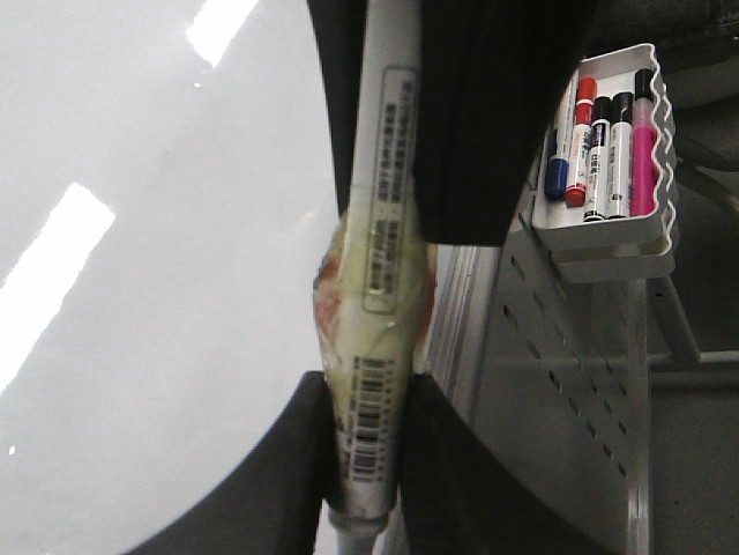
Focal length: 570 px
Calculate the distance from the spot at x=350, y=154 to the spot at x=487, y=467. In cm, please. Leave out the unit.

5.2

What's the depth of the spot at x=411, y=157 in this frame (cm)? Leave out the unit.

9.0

Would you say the spot at x=72, y=252 or the spot at x=350, y=154 is farther from the camera?

spot at x=72, y=252

What's the distance between the spot at x=248, y=287 and the spot at x=133, y=397 (cm)? Leave out the unit.

5.0

What's the range from the camera to the spot at x=248, y=287 (cm)? Leave out the unit.

20.1

